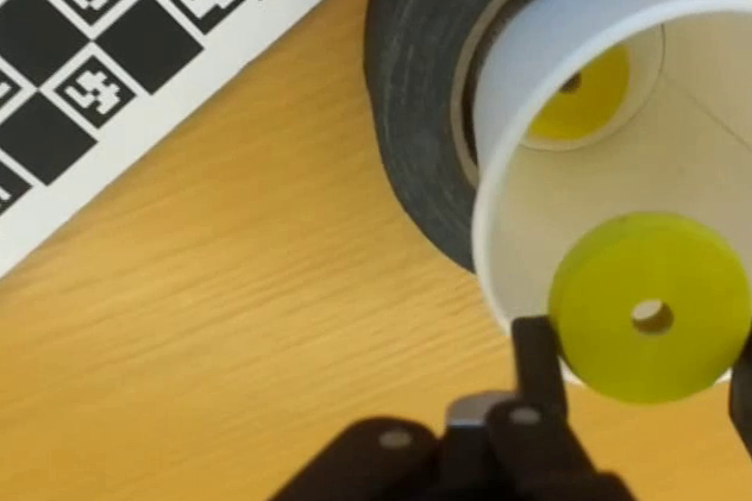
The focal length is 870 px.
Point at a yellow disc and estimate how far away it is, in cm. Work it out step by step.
Position in the image: (647, 287)
Endpoints: (561, 340), (744, 273)
Size in pixels = sqrt((744 - 561)^2 + (340 - 273)^2) = 195 px
Physical size: about 3.4 cm
Distance from the camera = focal length * physical size / size in pixels = 870 * 3.4 / 195 = 15.2 cm
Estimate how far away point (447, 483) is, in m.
0.117
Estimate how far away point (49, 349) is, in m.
0.288
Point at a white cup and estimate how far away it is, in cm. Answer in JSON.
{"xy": [749, 141], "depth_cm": 22.1}
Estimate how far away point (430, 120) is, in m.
0.218
